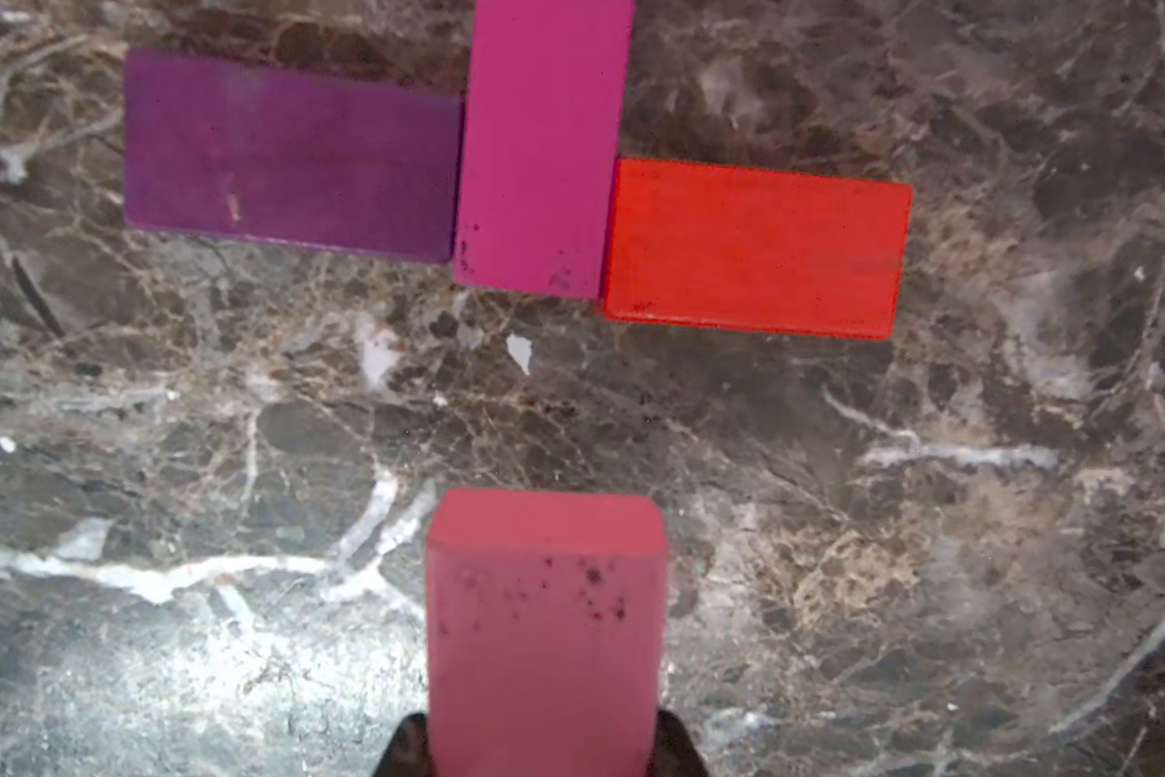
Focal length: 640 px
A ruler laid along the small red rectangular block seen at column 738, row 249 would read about 5.9 cm.
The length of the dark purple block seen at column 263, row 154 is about 5.9 cm.
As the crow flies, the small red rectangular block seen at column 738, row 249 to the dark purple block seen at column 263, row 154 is 9.1 cm.
